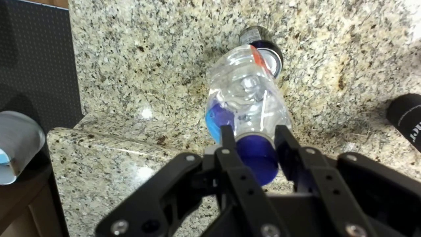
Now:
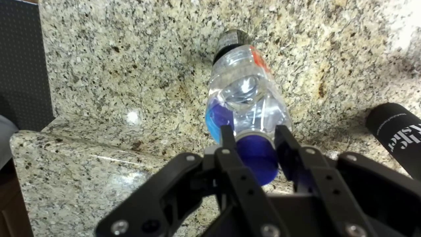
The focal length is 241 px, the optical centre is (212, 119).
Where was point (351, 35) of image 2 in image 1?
[371, 27]
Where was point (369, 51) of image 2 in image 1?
[390, 42]
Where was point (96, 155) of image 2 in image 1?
[125, 149]
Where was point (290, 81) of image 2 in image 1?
[310, 75]
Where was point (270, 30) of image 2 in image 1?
[290, 25]
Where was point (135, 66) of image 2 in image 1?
[158, 64]
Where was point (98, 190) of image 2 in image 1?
[127, 182]
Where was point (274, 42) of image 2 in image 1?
[294, 36]
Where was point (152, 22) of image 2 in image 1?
[175, 21]
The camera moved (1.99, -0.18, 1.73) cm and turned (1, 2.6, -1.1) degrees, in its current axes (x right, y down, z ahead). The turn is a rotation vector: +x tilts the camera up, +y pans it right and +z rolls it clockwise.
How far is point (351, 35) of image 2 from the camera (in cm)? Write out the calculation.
Match in image 1: (371, 27)
Lens distortion: small
With the camera's turn undone = (371, 27) rotated by (-1, -2.6, 1.1) degrees = (356, 37)
Disparity in x = 356 - 351 = 5 px, too small to triangulate
Estimated depth ~ 39.5 cm
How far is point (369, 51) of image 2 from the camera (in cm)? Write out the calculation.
Match in image 1: (390, 42)
Lens distortion: small
With the camera's turn undone = (390, 42) rotated by (-1, -2.6, 1.1) degrees = (374, 52)
Disparity in x = 374 - 369 = 5 px, too small to triangulate
Estimated depth ~ 40.7 cm
